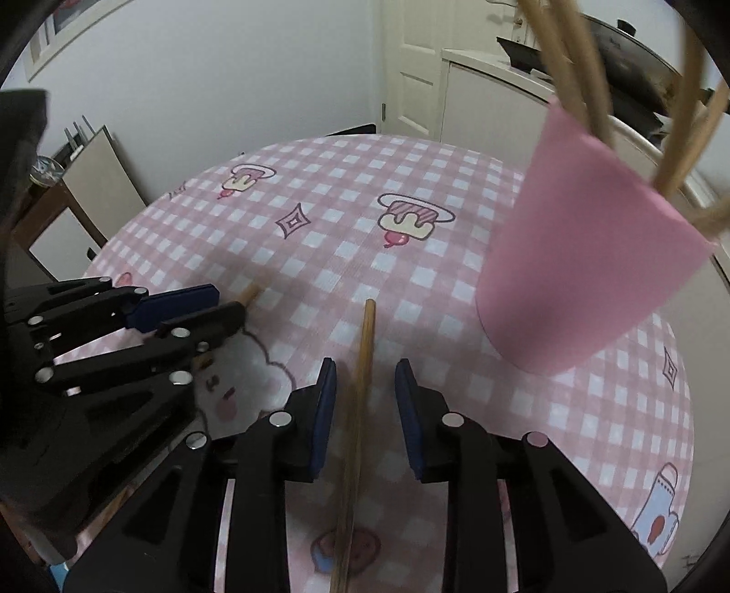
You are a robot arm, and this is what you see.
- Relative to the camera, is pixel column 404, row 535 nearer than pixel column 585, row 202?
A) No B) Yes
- A
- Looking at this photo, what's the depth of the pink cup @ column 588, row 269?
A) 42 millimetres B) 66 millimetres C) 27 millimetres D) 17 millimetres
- B
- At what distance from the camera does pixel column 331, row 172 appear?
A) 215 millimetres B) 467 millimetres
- A
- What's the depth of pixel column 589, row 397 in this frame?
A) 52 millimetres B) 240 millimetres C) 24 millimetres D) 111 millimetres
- D
